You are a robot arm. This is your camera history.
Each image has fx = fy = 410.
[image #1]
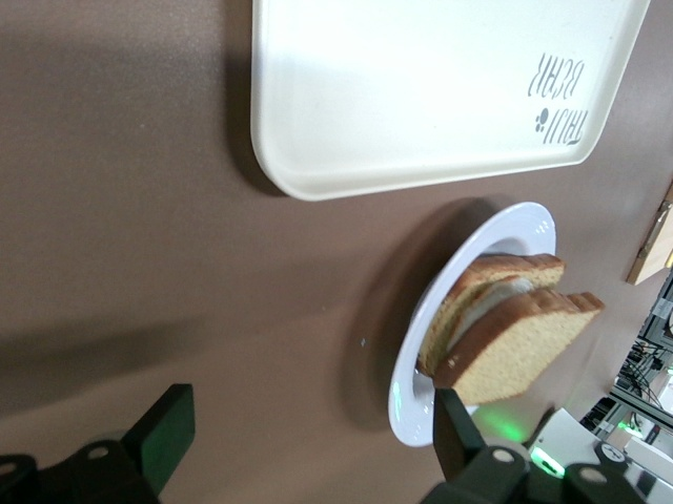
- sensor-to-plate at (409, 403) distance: 0.303 meters.
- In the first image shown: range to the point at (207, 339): 0.198 meters.
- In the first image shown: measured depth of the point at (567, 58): 0.317 meters.
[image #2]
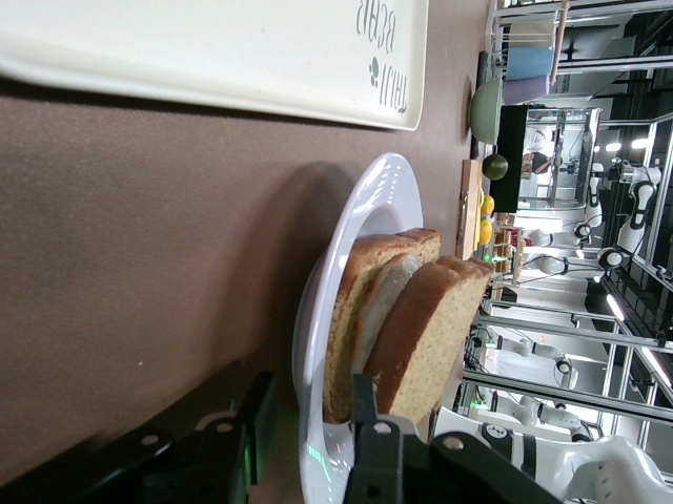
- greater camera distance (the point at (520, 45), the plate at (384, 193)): The point at (520, 45).
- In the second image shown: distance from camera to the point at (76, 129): 0.096 meters.
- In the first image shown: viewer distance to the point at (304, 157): 0.191 meters.
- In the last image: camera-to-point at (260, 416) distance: 0.133 meters.
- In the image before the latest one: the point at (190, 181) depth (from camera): 0.162 meters.
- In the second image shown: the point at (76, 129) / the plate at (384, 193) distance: 0.158 meters.
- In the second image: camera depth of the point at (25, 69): 0.078 meters.
